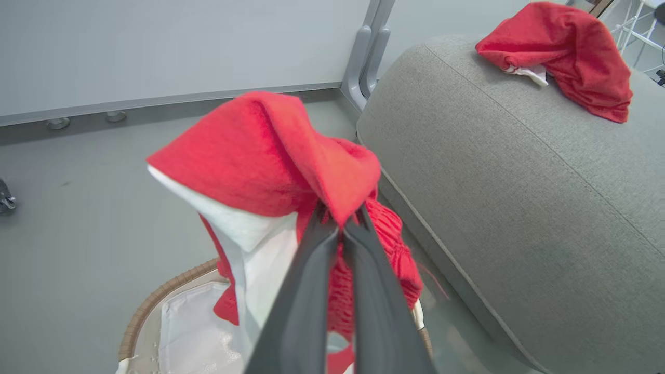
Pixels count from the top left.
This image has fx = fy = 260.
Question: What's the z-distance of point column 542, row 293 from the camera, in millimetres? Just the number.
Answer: 309

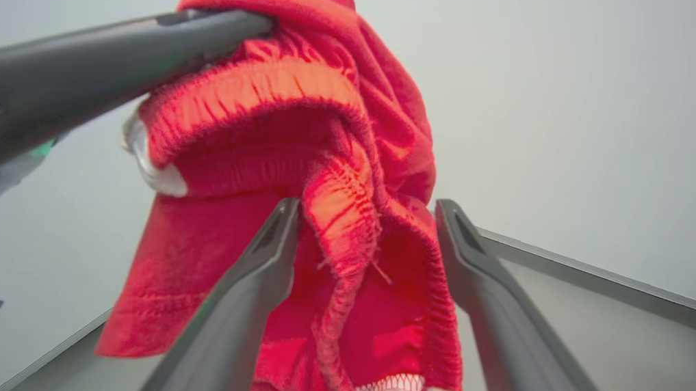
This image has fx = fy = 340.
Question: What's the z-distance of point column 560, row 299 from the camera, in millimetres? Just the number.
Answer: 648

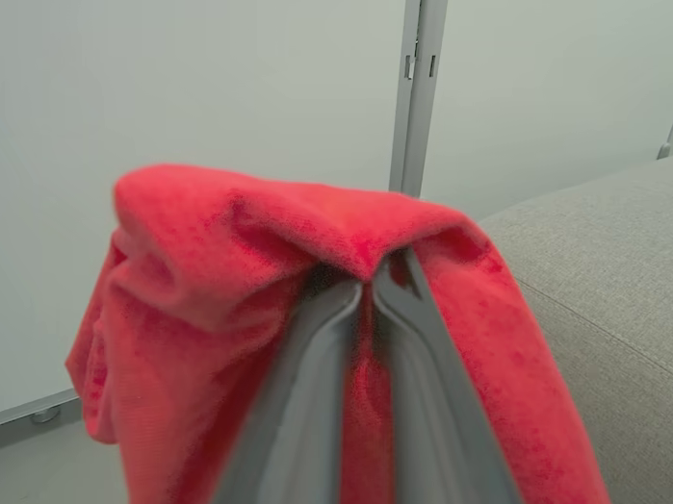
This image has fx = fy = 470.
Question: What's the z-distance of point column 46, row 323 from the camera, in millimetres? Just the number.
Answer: 590

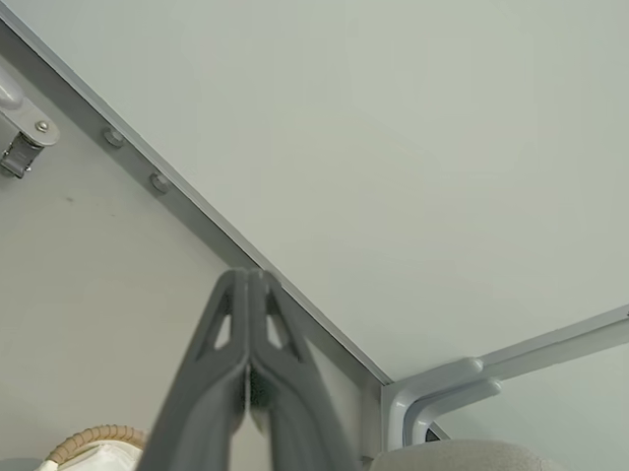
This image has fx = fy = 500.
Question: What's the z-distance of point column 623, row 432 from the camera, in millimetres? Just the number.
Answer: 949

